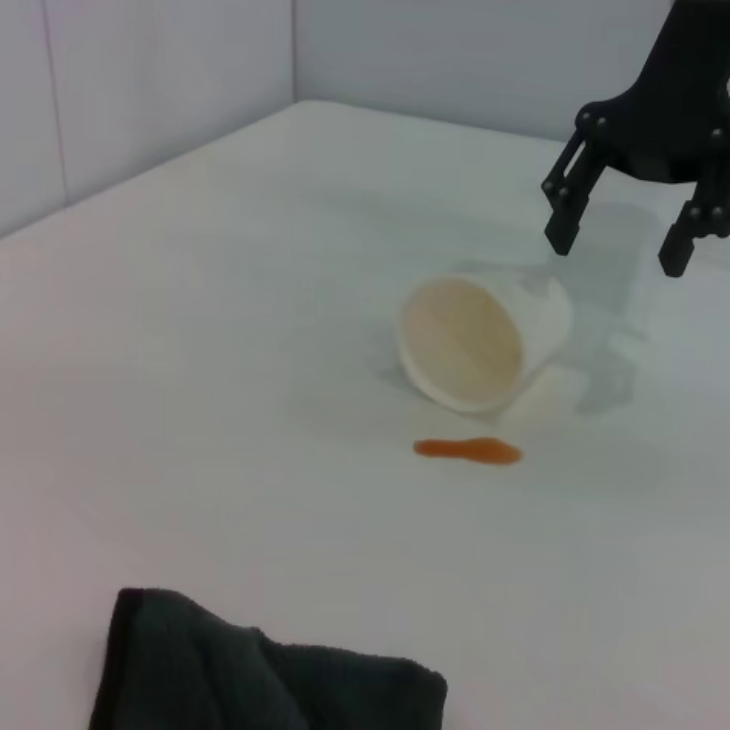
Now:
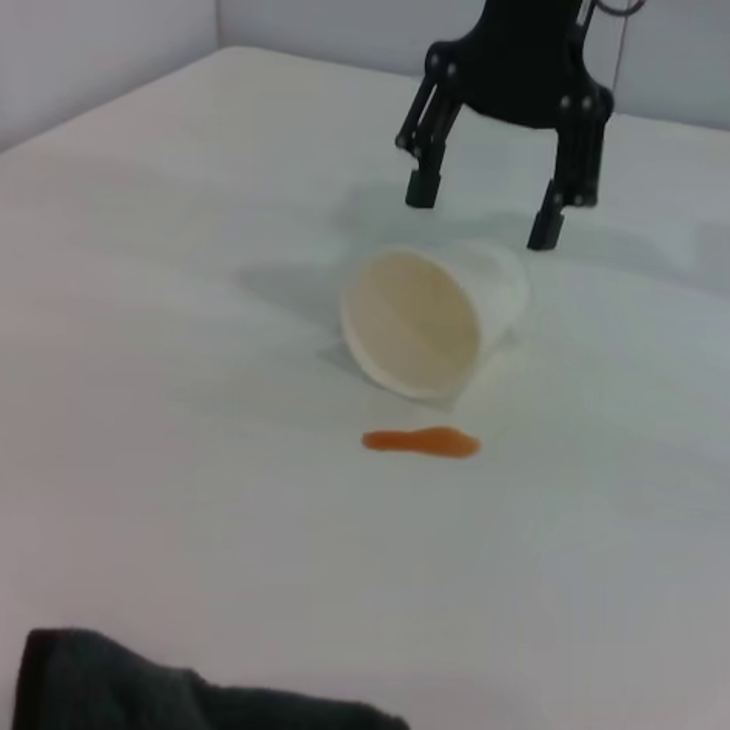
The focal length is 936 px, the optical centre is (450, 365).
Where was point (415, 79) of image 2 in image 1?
[477, 129]
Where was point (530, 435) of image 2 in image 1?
[569, 448]
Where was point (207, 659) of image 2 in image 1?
[271, 624]
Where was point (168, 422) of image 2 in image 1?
[242, 426]
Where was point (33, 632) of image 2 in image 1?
[123, 590]
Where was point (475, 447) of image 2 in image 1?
[517, 456]
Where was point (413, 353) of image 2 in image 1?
[463, 371]
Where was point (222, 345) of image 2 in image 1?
[291, 362]
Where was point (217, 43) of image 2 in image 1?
[293, 98]
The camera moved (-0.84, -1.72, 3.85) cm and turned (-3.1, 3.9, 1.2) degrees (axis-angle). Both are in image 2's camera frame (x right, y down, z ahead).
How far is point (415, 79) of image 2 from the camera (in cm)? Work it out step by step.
Match in image 1: (477, 129)
Lens distortion: small
Without the rotation = (477, 129) rotated by (3.1, -3.9, -1.2) degrees = (408, 74)
Disparity in x = 408 − 415 = -7 px, too small to triangulate
Depth by eye ≈ 88.4 cm
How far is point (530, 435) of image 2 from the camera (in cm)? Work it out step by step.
Match in image 1: (569, 448)
Lens distortion: small
Without the rotation = (569, 448) rotated by (3.1, -3.9, -1.2) degrees = (506, 395)
Disparity in y = 395 − 435 = -40 px
Pixels from centre = 395 − 365 = 30 px
Depth = (focal length × move down − pixels from centre × move ahead) / disparity = (936 × (-1.72) − 30 × 3.85) / (-40) = (-1609.92 − 115.5) / (-40) = -1725.42 / (-40) = 43.1 cm
